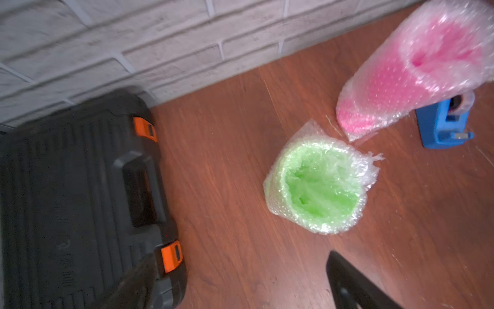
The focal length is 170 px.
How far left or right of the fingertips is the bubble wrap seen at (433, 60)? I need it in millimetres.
For the bubble wrap seen at (433, 60): 243 millimetres to the right.
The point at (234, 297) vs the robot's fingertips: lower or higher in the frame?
The point at (234, 297) is lower in the frame.
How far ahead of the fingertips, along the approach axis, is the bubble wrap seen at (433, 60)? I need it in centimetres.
Estimated 18.9 centimetres.
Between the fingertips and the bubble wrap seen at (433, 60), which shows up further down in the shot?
In the shot, the fingertips appear further down.
